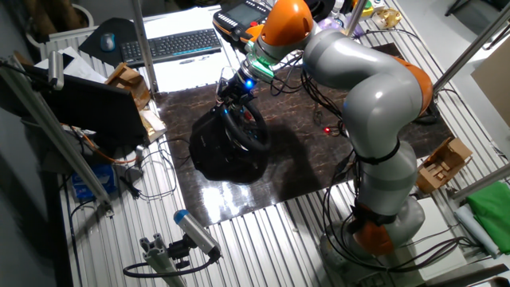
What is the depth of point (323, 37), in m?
0.904
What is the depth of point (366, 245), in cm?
95.7
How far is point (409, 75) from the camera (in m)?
0.790
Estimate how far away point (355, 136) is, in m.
0.805
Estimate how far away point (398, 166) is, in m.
0.844
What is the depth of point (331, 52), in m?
0.877
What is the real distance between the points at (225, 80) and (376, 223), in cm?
63.0
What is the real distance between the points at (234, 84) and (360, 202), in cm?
54.2
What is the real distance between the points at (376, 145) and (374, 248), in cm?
31.4
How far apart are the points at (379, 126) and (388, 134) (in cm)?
3.5
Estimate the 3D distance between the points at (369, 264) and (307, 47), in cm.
70.6
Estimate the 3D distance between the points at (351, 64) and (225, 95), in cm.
47.9
